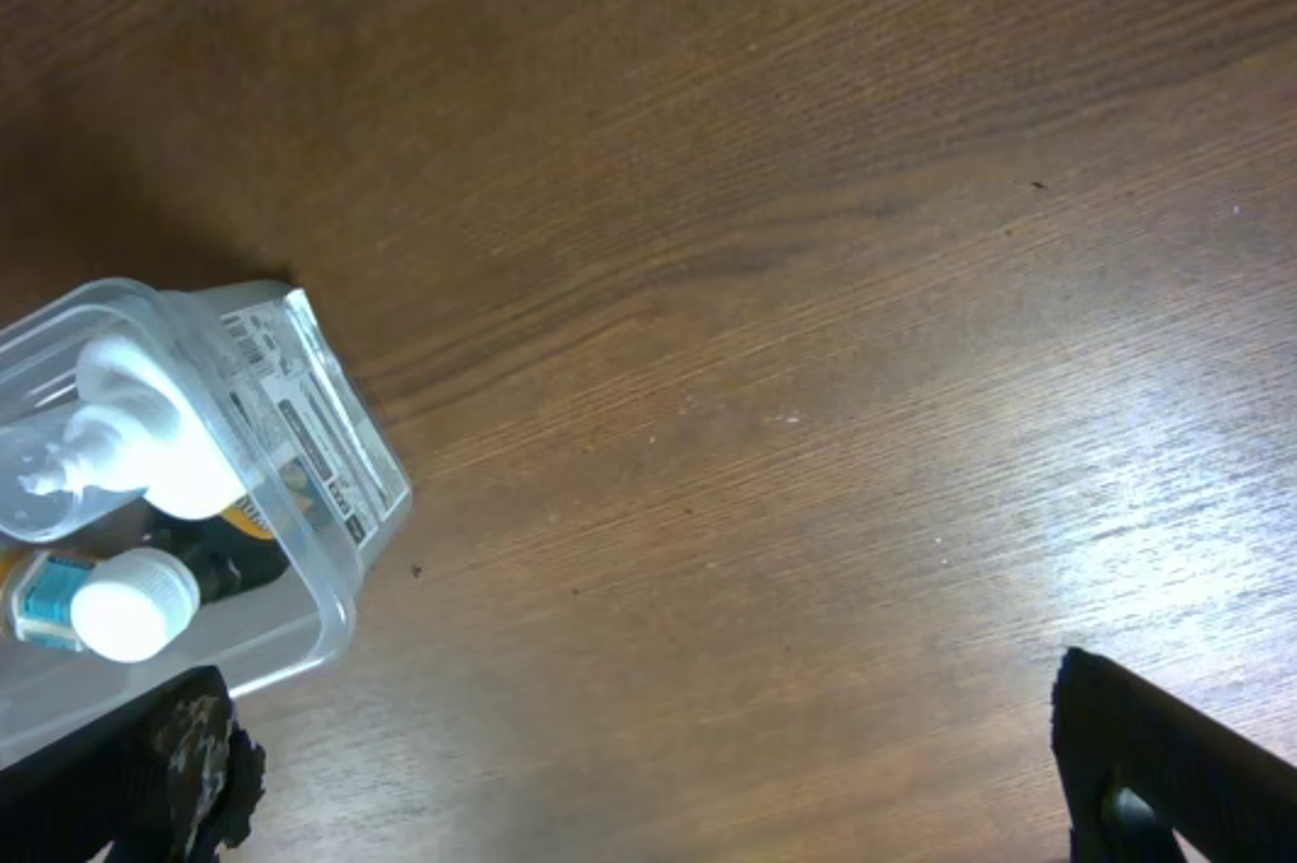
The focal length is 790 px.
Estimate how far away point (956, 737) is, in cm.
34.9
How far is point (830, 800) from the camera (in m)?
0.367
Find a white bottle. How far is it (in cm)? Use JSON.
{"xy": [118, 447], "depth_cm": 20.9}
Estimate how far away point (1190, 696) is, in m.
0.330
